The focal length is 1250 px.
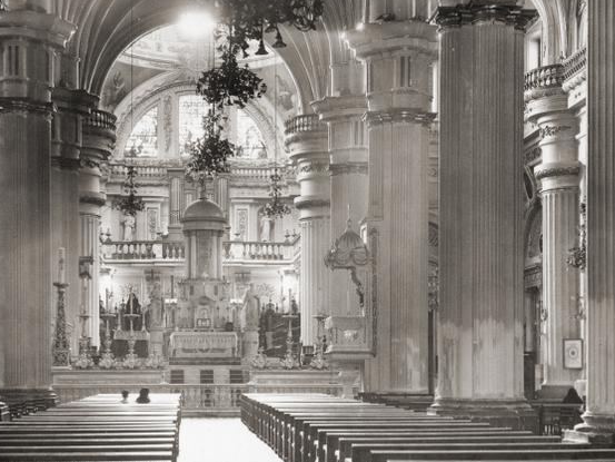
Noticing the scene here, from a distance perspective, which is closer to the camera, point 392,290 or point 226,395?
point 392,290

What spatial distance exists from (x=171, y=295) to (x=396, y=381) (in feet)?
77.3

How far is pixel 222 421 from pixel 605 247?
1821cm

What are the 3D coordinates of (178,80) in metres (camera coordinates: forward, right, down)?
(46.54, -4.84, -5.63)

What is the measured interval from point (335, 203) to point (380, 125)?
6770 mm

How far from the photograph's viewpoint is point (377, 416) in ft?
47.3

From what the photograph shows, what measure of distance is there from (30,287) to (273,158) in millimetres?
27119

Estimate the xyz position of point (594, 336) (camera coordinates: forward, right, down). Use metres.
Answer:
(9.64, 2.19, 0.81)

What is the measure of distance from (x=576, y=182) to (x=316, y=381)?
7.37 meters

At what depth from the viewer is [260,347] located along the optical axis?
42076 millimetres

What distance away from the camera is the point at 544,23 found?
2540 cm

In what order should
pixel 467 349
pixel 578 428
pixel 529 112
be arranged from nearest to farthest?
pixel 578 428
pixel 467 349
pixel 529 112

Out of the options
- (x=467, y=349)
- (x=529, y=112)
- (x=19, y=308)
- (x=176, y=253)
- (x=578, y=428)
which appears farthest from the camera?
(x=176, y=253)

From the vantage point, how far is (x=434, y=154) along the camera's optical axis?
101 feet

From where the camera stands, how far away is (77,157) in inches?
1180

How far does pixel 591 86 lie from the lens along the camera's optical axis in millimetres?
9756

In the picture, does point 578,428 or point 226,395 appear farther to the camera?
point 226,395

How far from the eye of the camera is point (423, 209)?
21.3 m

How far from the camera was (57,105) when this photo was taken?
2892 centimetres

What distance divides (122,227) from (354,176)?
19575 millimetres

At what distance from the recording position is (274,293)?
148ft

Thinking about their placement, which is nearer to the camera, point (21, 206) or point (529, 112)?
point (21, 206)

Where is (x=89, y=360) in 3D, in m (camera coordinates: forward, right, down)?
(30.07, -5.28, 3.13)
